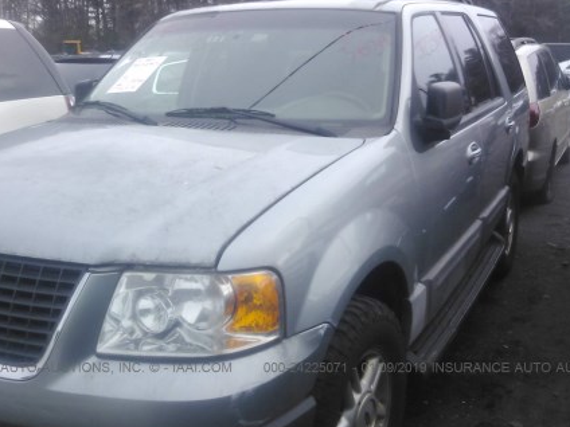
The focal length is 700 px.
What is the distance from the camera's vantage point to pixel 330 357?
7.10 ft

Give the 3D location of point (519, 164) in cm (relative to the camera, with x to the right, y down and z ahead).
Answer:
(178, -37, 538)

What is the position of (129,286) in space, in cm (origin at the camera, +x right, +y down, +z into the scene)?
(-43, 20, 190)

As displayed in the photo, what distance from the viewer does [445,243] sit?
340 centimetres

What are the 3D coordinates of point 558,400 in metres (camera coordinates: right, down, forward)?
(1.34, 0.92, 3.49)

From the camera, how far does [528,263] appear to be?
5.63 meters

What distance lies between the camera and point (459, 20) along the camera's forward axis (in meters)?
4.30

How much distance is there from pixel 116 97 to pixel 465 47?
83.3 inches

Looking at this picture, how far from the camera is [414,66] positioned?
320 cm

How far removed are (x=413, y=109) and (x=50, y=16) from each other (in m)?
34.2

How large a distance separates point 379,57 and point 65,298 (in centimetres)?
191

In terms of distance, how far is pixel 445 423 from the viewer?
3.28 meters

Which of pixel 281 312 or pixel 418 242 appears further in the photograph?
pixel 418 242

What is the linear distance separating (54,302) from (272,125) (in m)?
1.39

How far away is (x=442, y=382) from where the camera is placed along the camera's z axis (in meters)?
3.68

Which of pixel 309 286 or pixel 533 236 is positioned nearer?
pixel 309 286

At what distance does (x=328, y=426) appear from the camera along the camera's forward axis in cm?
215

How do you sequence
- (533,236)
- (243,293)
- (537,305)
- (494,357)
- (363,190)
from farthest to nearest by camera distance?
1. (533,236)
2. (537,305)
3. (494,357)
4. (363,190)
5. (243,293)

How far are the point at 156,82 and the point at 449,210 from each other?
1607 millimetres

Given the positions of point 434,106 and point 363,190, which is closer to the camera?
point 363,190

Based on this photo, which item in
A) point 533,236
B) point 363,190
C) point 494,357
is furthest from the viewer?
point 533,236

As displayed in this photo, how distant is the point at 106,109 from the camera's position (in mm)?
3445

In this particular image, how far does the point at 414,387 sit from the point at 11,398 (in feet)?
7.15
